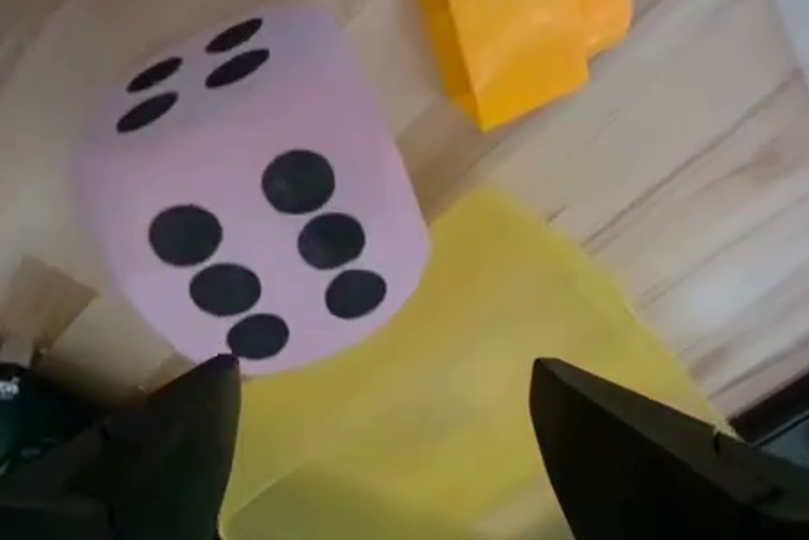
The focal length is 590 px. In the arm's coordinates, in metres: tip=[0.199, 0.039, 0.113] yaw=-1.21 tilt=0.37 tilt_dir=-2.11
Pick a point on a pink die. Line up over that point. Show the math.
Pink die: at (252, 188)
Where the gripper would land: (329, 239)
Offset right in the image ≈ -0.018 m
Offset up in the image ≈ 0.017 m
Image right, in the arm's axes = (cos(yaw), sin(yaw)) = (cos(-1.21), sin(-1.21)) = (0.353, -0.936)
Image up, in the arm's axes = (-sin(yaw), cos(yaw)) = (0.936, 0.353)
Move = offset right × image right + offset up × image up = -0.018 × (0.353, -0.936) + 0.017 × (0.936, 0.353) = (0.010, 0.023) m
New position = tip + move = (0.199, 0.039) + (0.010, 0.023) = (0.209, 0.062) m
Distance to move = √(0.010² + 0.023²) = 0.025 m
Lined up to begin with (within 0.02 m)? 0.025 ≥ 0.02, so no
